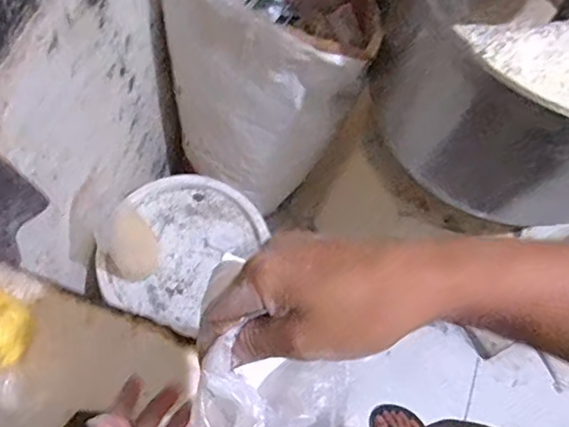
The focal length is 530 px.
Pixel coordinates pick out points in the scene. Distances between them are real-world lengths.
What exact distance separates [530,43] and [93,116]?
1.923 ft

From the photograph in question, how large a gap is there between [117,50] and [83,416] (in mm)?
557

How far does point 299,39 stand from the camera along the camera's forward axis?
28.39 inches

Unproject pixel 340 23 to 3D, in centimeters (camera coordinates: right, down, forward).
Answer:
(7.9, -28.2, 85.2)

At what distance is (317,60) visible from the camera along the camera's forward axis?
73.5 cm

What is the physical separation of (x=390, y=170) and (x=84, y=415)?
64.4cm

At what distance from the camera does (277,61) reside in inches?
29.80

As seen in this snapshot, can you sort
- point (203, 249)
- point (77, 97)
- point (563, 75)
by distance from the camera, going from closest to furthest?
point (563, 75), point (77, 97), point (203, 249)

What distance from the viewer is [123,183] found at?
3.176 ft

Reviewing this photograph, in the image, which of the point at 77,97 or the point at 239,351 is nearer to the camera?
the point at 239,351

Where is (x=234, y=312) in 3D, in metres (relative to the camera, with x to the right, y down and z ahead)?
(-0.025, 0.048, 0.251)

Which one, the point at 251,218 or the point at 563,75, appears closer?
the point at 563,75

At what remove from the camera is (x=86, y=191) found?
857mm

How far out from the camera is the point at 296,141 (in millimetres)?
911

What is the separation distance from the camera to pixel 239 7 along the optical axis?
713mm

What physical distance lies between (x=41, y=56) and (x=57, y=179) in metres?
0.19

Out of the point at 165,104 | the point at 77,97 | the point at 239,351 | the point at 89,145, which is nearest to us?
the point at 239,351

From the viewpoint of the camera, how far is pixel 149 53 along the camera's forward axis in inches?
36.68

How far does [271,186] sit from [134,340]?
1.824 ft

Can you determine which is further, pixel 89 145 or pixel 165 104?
pixel 165 104

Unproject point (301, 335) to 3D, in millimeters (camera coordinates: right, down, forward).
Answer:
(7, 55, 235)

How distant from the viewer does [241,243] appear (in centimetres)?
94.7

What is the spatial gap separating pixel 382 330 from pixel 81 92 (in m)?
0.64
